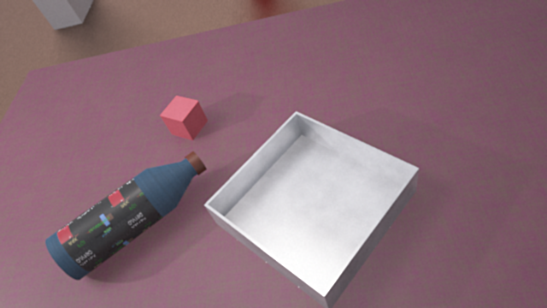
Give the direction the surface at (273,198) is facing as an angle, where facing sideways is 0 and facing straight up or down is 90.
Roughly 90°
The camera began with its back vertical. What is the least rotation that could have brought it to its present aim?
Roughly 49°
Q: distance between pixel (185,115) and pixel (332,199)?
Roughly 0.242 metres
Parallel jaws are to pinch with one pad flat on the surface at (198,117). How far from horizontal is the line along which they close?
Roughly 0°
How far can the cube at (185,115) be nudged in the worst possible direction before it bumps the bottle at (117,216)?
Roughly 0.058 metres
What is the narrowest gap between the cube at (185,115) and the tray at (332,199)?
Roughly 0.133 metres
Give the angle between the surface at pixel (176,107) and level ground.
Roughly 0°
